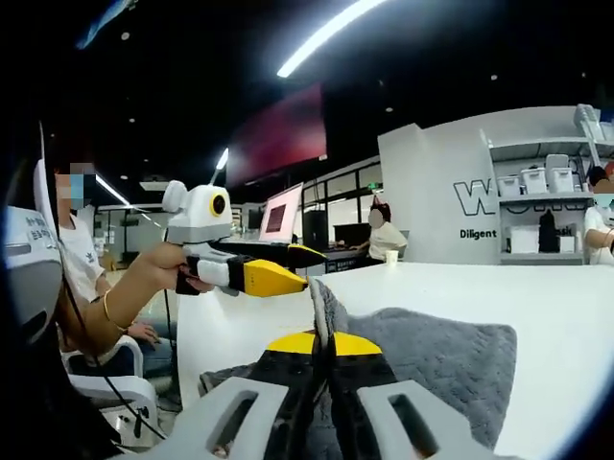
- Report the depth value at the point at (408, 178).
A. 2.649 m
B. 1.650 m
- A.
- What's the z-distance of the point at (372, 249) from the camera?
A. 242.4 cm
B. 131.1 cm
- A.
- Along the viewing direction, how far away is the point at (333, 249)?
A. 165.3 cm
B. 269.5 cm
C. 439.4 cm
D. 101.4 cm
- B.
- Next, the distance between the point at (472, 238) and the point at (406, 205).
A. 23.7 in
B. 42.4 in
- B.
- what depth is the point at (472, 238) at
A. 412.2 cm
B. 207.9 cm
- B.
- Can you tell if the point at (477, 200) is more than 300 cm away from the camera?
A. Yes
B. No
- B.
